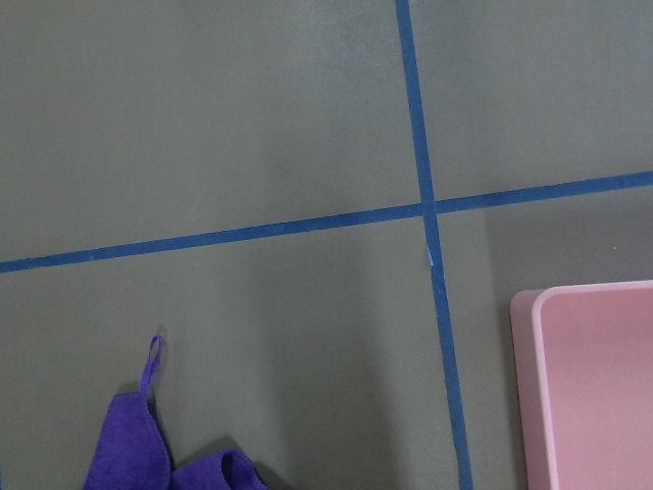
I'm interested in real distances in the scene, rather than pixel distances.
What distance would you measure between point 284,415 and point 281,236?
14.5cm

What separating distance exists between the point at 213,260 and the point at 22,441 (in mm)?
241

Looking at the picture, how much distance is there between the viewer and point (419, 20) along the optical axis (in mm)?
371

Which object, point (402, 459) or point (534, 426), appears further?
point (402, 459)

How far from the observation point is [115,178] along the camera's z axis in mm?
409

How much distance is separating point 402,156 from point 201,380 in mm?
246

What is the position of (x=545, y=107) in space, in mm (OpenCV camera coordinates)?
(163, -102, 354)

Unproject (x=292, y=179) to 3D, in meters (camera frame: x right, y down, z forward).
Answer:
(-0.029, -0.052, 0.384)

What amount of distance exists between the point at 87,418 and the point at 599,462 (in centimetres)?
41.0

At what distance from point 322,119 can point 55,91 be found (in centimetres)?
24.6

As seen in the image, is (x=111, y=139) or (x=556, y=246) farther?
(x=111, y=139)

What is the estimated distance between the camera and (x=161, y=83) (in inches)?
15.94

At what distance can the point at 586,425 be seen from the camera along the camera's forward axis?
0.34 meters

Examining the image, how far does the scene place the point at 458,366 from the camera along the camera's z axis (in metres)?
0.36

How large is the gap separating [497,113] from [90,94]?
0.34 m

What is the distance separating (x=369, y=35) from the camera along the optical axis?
1.237 ft

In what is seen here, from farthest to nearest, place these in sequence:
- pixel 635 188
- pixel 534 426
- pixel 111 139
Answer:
pixel 111 139, pixel 635 188, pixel 534 426

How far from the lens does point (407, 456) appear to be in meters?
0.36

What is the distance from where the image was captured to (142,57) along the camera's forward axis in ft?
1.34

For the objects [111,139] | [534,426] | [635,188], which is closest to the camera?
[534,426]

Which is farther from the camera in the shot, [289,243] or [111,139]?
[111,139]

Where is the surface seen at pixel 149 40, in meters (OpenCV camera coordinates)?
(-0.154, -0.176, 0.408)

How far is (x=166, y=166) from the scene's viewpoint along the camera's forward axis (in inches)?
15.83
